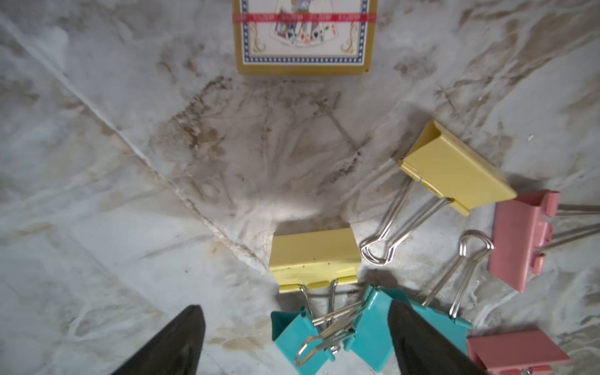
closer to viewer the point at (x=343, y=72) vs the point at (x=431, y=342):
The point at (x=431, y=342).
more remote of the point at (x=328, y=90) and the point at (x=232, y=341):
The point at (x=232, y=341).
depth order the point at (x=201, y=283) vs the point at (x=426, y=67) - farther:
The point at (x=201, y=283).
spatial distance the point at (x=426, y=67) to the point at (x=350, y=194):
2.8 in.
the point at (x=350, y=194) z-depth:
5.0 in.
